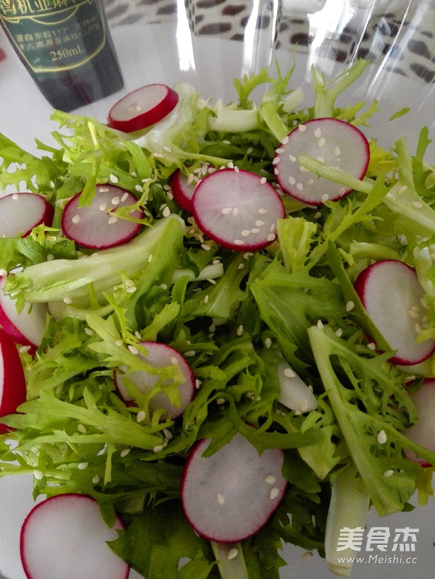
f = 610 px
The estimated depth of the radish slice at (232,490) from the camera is 5.6 in.
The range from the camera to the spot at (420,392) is 6.2 in.
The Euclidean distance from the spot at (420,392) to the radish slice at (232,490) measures 2.2 in.
